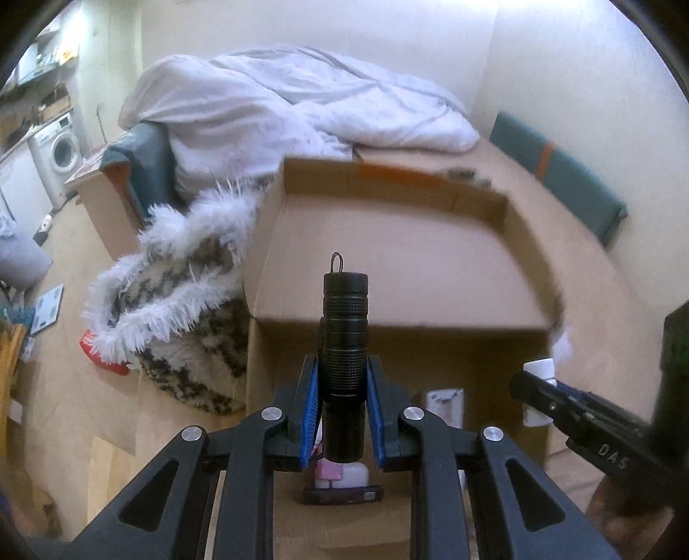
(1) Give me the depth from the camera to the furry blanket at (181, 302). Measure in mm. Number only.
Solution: 227
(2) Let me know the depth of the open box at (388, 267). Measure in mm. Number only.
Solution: 222
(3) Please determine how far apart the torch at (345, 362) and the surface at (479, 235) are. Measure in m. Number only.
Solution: 0.255
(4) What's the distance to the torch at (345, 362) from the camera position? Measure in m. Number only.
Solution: 0.104
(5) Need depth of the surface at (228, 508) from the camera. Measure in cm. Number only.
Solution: 3.9
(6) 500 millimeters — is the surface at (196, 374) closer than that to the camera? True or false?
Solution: True
